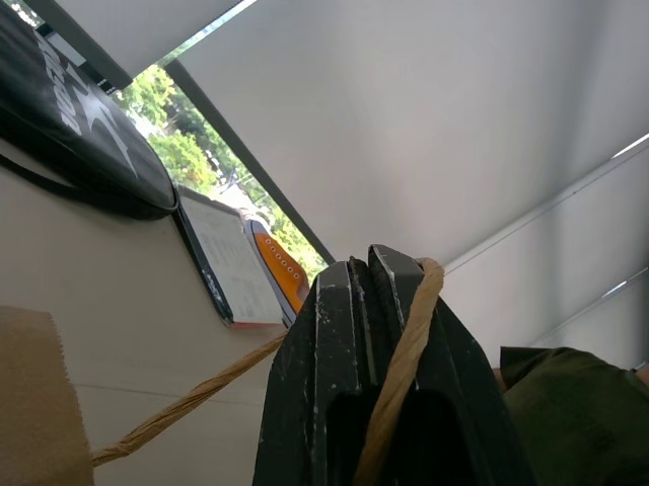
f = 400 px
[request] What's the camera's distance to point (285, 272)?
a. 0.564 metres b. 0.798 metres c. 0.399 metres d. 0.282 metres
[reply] b
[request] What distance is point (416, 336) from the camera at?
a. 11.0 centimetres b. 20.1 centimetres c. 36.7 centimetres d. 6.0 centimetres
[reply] d
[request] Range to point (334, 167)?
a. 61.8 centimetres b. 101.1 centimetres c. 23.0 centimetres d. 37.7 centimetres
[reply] b
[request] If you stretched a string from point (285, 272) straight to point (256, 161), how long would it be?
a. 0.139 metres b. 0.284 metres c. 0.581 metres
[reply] b
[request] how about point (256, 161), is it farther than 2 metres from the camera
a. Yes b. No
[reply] b
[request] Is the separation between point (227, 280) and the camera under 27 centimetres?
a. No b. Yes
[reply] a
